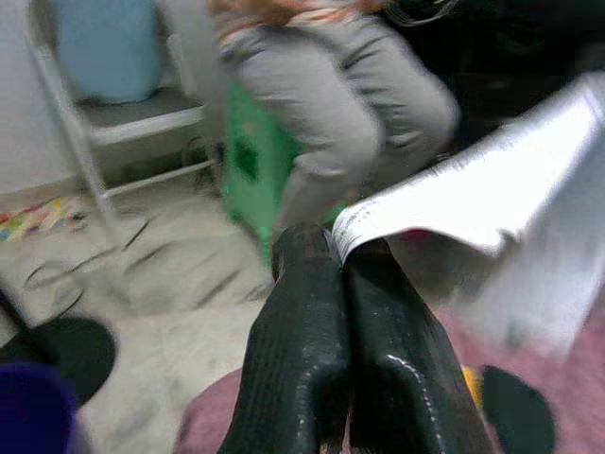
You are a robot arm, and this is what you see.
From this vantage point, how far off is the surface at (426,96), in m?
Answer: About 0.782 metres from the camera.
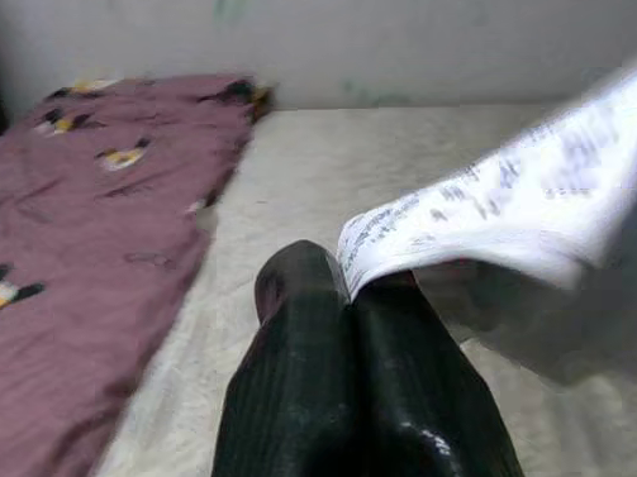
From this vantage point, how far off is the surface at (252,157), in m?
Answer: About 1.064 metres from the camera.
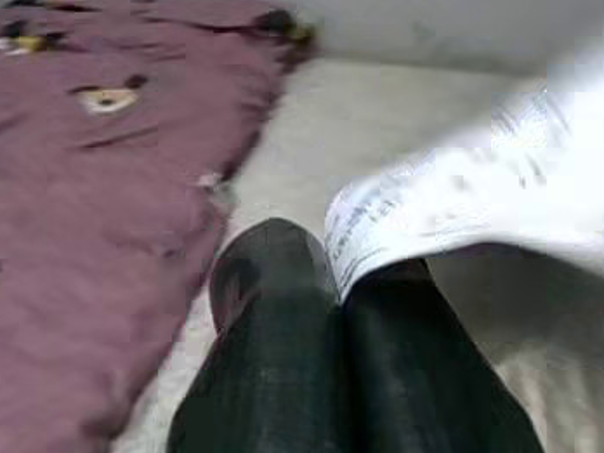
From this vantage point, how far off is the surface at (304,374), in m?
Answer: About 0.064 metres from the camera.
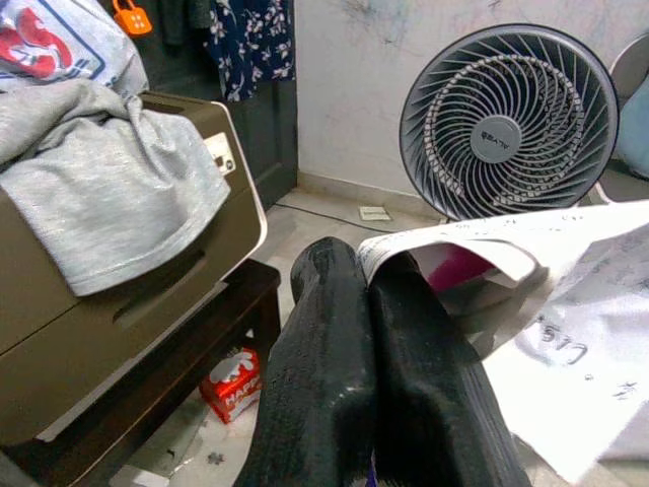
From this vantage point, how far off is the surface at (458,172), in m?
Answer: About 0.558 metres from the camera.
